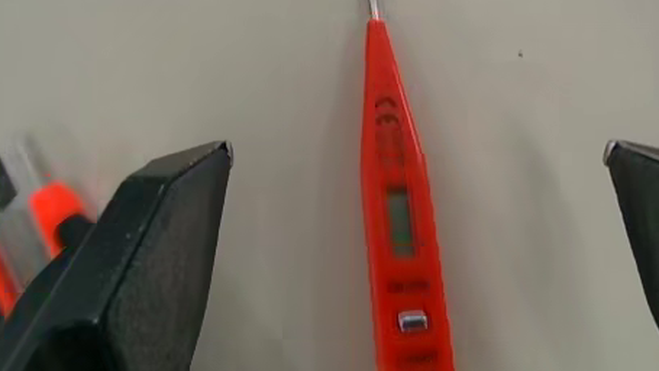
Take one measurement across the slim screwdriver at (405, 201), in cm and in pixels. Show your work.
True size ≈ 1.5 cm
Edge pixels: (363, 205), (431, 199)
Apparent size = √((431 − 363)² + (205 − 199)²) = 68 px
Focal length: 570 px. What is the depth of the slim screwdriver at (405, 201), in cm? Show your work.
Distance = focal length × true size / apparent size = 570 × 1.5 / 68 = 12.6 cm
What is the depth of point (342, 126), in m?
0.138
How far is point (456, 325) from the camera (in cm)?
12.4
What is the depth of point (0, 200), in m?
0.129
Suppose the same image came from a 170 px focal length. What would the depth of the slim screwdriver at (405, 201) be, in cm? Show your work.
Distance = focal length × true size / apparent size = 170 × 1.5 / 68 = 3.8 cm
